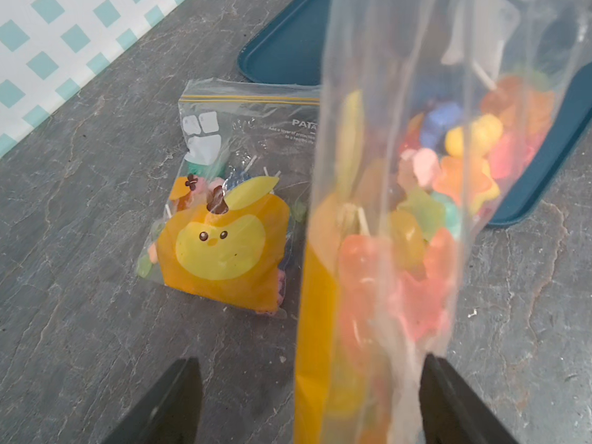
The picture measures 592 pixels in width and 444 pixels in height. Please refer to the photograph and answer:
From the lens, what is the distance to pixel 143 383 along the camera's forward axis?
0.329m

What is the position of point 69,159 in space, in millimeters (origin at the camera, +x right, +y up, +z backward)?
(-301, 81, -478)

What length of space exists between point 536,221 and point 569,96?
5.10 inches

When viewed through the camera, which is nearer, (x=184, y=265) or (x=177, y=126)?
(x=184, y=265)

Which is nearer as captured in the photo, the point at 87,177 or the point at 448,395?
the point at 448,395

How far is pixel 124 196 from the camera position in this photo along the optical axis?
424 mm

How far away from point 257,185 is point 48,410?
263 mm

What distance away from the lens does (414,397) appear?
228mm

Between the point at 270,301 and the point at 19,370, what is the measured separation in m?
0.262

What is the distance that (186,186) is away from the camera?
0.362 meters

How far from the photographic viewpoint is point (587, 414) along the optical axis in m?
0.236

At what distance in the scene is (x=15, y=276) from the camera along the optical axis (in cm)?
41.9

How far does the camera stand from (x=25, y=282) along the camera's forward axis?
16.19 inches

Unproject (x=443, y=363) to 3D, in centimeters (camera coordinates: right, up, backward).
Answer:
(3.8, -3.3, -9.3)

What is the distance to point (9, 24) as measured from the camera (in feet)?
1.552

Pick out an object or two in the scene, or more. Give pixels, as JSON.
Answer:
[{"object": "clear ziploc bag", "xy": [482, 9]}]

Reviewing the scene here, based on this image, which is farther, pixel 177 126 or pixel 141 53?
pixel 141 53

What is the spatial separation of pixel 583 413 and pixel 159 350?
322mm
